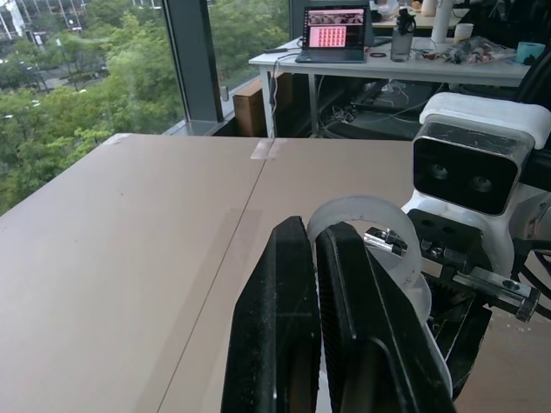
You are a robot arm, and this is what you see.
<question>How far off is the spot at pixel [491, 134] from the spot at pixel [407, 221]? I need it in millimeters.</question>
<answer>My estimate is 64 mm.</answer>
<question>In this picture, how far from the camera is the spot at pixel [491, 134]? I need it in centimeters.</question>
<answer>About 13.9 cm.</answer>
